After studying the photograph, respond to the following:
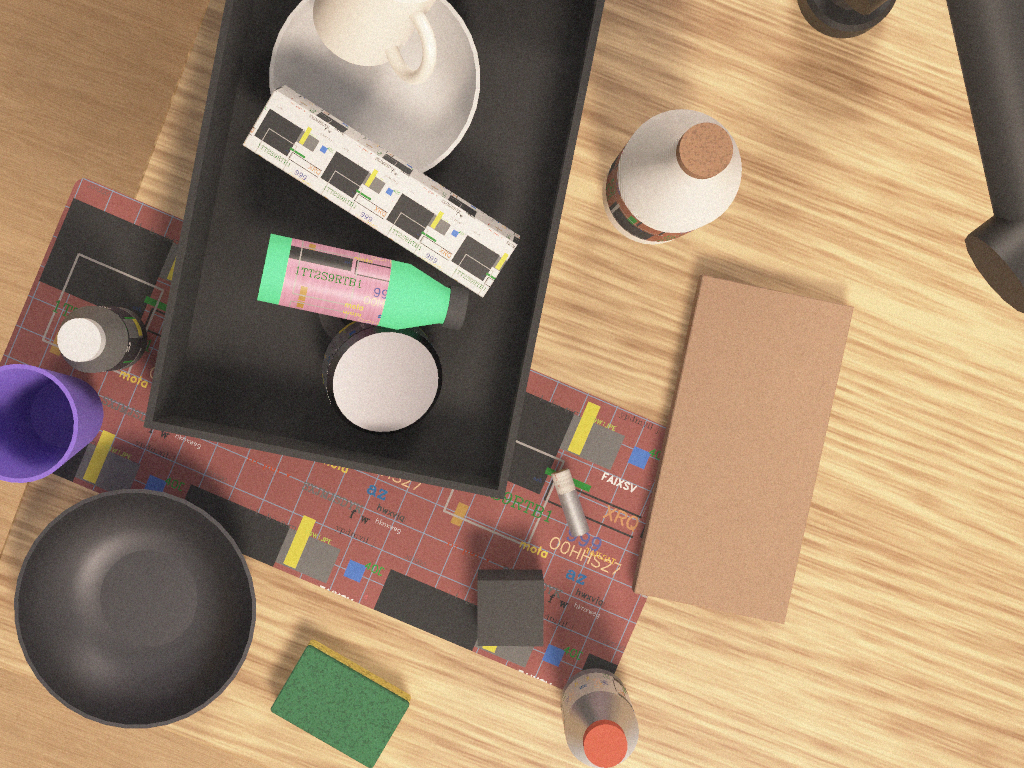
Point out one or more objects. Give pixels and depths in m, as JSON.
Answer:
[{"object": "bowl", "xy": [135, 608], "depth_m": 1.166}, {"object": "bottle", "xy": [598, 718], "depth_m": 1.071}]

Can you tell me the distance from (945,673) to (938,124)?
41.7 centimetres

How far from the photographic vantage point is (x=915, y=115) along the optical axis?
45.67 inches

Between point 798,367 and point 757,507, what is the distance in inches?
4.27

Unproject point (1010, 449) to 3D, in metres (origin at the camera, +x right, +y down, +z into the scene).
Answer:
(0.379, 0.050, 1.171)

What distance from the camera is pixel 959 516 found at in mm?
1173

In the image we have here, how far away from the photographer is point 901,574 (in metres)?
1.174

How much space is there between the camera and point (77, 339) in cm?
106.0

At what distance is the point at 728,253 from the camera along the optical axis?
3.816 ft

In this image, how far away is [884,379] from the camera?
3.832 ft

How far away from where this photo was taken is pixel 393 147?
45.17 inches

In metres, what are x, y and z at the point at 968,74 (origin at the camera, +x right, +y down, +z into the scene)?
(0.235, -0.159, 0.793)

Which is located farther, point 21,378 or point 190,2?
point 190,2

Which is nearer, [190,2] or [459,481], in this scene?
[459,481]

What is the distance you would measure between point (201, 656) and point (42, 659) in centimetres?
11.5

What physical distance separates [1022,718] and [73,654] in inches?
28.38

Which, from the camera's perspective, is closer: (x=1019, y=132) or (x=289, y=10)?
(x=1019, y=132)

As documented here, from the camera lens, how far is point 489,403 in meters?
1.163
